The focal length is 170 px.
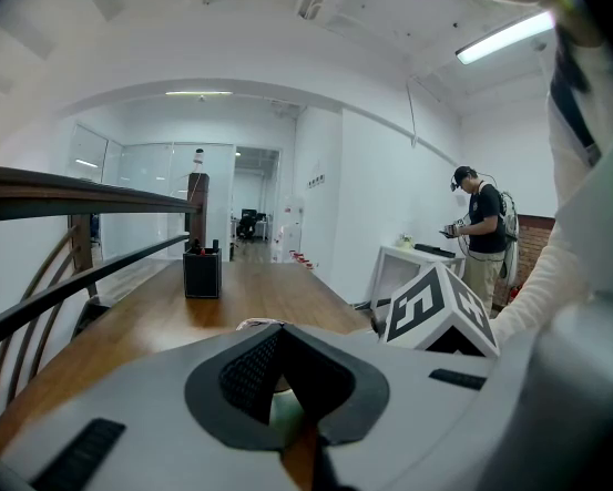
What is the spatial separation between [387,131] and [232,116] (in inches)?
114.89

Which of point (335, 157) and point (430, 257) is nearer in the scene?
point (430, 257)

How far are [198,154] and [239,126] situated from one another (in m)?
2.481

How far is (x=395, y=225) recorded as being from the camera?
1954 millimetres

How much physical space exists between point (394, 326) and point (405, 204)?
2.254 metres

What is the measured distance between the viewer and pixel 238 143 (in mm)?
2849

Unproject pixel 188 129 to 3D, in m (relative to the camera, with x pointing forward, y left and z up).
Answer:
(2.425, 2.272, 2.329)

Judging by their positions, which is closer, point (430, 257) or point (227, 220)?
point (430, 257)

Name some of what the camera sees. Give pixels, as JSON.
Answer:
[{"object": "person", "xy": [479, 235]}]

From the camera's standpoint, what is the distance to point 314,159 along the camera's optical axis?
2.237 metres

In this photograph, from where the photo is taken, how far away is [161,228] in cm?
262.8

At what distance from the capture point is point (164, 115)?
7.025ft

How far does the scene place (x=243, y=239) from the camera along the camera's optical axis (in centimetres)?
530.4

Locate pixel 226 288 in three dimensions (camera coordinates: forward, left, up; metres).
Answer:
(0.462, 0.238, -0.132)

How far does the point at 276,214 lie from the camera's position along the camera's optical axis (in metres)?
3.426

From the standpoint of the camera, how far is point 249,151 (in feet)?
11.142

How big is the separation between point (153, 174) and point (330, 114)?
3.388 metres

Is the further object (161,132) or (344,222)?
(161,132)
